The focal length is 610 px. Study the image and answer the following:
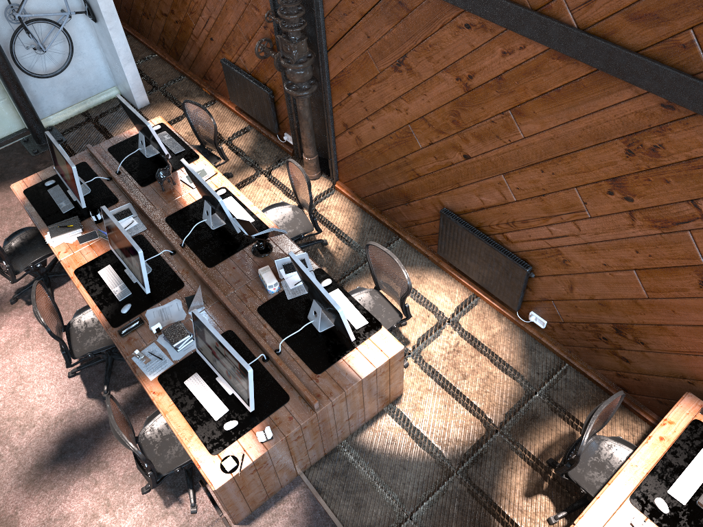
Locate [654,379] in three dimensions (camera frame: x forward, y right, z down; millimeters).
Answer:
(4767, 2373, 911)

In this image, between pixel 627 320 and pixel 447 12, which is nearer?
pixel 447 12

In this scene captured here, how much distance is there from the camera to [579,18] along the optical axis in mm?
3579

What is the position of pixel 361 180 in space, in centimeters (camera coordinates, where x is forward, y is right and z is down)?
(661, 11, -91)

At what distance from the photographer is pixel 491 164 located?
15.9 ft

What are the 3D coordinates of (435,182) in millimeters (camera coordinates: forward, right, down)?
(5587, 772, -740)

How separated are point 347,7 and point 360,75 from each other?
612mm

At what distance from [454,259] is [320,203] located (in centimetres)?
182

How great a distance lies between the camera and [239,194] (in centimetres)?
600

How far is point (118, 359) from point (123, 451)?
88 cm

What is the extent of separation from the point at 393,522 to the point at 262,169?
14.3ft

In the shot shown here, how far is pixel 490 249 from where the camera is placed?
534cm

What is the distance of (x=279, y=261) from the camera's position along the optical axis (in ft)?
17.7

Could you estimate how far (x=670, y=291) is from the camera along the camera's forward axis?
4166 mm

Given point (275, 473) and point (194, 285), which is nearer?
point (275, 473)

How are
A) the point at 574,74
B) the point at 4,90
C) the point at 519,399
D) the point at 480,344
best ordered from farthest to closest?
the point at 4,90 → the point at 480,344 → the point at 519,399 → the point at 574,74

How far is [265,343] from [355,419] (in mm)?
991

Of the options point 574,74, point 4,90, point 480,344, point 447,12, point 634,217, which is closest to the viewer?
point 574,74

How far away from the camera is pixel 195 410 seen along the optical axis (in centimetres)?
449

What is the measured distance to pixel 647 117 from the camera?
141 inches

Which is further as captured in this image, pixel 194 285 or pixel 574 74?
pixel 194 285

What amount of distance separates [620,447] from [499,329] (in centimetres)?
158

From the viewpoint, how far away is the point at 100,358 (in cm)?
558
